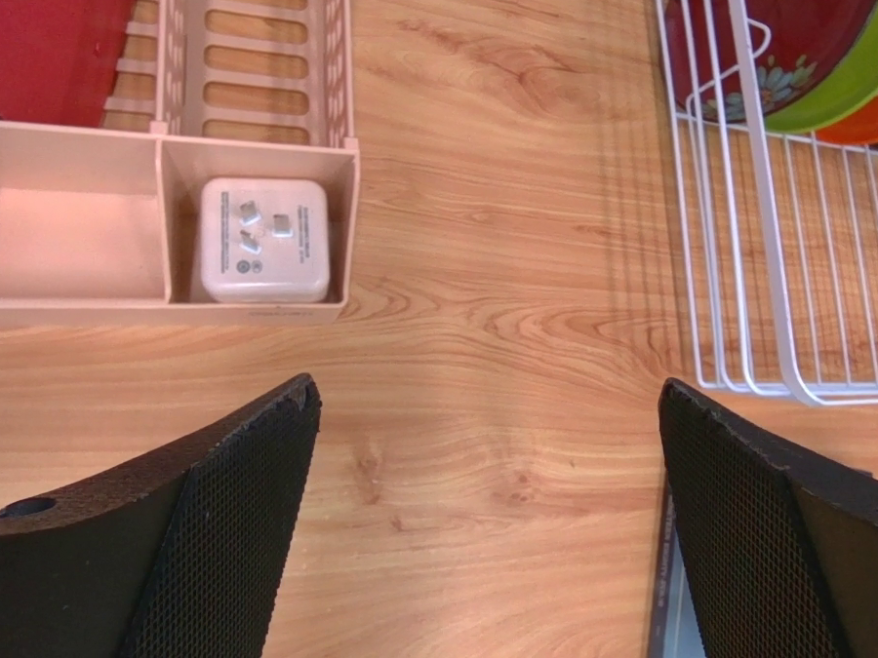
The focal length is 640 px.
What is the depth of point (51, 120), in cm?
28.1
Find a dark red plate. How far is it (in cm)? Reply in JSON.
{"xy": [796, 17], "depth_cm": 39.5}
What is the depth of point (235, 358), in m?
0.336
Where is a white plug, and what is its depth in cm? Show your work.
Location: (264, 240)
Edges: (199, 239), (329, 241)
Apparent size = √((329 - 199)² + (241 - 239)²) = 130 px
Real size ≈ 5.7 cm
Depth = focal length · real size / apparent size = 640 · 5.7 / 130 = 28.1 cm
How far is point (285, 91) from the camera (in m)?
0.375
